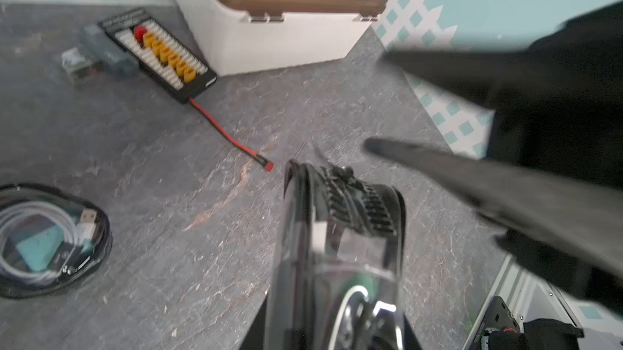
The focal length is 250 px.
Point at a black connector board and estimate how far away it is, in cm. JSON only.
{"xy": [180, 71], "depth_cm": 36.1}
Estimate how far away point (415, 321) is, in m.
0.400
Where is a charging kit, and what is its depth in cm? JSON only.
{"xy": [38, 237], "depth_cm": 22.4}
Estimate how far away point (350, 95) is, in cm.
55.4
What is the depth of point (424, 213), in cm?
51.1
